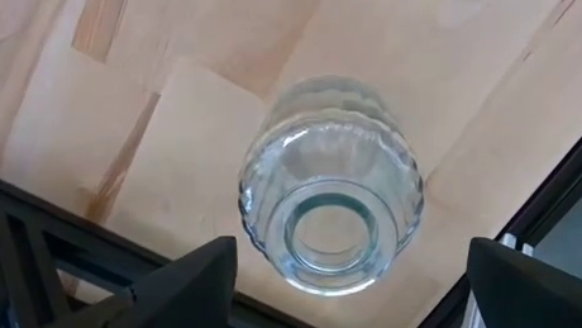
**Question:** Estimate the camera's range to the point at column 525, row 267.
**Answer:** ~8.1 centimeters

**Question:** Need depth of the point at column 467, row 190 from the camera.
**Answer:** ~20.4 centimeters

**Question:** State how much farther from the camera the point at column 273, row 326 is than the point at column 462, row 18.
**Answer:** ~5.5 centimeters

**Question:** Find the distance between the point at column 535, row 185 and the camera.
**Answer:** ~20.0 centimeters

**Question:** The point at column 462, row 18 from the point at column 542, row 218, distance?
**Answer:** ~10.9 centimeters

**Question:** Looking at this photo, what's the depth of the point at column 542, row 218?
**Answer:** ~20.1 centimeters

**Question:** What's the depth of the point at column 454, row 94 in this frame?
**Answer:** ~18.9 centimeters

